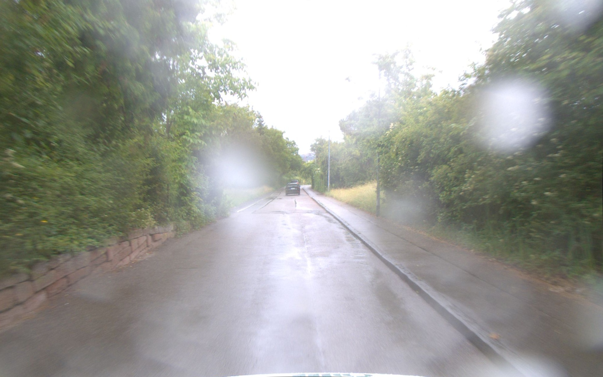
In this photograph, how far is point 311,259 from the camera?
10281mm

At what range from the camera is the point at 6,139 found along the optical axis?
651cm

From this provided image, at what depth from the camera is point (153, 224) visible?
1140 centimetres

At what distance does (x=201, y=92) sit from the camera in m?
16.1

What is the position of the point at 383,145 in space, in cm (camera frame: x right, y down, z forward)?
(284, -140, 1872)

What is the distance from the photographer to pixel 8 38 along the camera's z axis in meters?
4.90

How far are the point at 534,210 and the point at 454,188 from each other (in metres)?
2.80

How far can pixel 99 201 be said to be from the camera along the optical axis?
7593 mm

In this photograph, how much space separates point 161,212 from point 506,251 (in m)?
7.69

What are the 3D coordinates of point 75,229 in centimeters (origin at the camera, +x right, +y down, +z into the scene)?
(-314, 57, 690)

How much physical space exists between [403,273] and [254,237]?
6.58m

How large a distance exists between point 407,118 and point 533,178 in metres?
7.80

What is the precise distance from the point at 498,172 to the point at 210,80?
9.08m

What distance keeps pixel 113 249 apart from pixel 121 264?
32.4 inches

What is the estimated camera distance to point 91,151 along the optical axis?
826 centimetres

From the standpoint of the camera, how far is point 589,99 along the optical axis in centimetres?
560

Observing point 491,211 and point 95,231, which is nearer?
point 95,231

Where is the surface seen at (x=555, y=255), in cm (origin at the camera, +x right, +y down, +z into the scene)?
(360, 96, 734)

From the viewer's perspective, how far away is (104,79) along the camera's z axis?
8.46 meters

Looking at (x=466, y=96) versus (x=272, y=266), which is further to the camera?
(x=466, y=96)

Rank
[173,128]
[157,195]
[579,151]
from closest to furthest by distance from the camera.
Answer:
[579,151] < [157,195] < [173,128]

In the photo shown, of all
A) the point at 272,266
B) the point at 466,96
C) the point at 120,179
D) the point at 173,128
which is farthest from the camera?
the point at 173,128

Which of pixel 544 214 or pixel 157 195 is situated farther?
pixel 157 195
